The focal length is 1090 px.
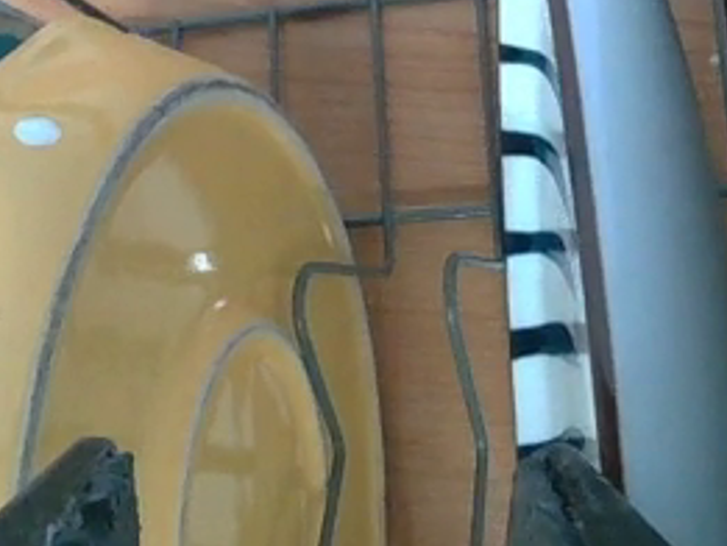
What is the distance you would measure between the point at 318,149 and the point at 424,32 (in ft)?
0.145

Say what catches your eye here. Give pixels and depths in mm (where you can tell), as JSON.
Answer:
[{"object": "orange plate", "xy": [68, 396]}, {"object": "striped plate", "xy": [597, 257], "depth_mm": 104}]

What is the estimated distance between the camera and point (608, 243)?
105 millimetres

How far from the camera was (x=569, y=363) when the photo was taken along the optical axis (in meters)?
0.102

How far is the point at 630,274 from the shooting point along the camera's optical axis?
4.07 inches

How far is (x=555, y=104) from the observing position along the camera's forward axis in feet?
0.361

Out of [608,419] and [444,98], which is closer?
[608,419]

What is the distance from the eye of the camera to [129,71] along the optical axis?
0.159m

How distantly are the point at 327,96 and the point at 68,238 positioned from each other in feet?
0.577

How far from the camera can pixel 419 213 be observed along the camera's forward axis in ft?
0.977

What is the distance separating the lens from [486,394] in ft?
0.969

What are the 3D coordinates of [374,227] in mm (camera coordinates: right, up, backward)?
(3, 13, -303)

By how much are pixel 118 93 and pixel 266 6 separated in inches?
6.49

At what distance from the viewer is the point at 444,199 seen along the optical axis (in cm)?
29.7

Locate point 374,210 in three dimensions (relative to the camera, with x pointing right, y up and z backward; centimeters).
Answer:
(0.3, 1.8, -30.3)

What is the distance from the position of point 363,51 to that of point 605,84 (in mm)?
201
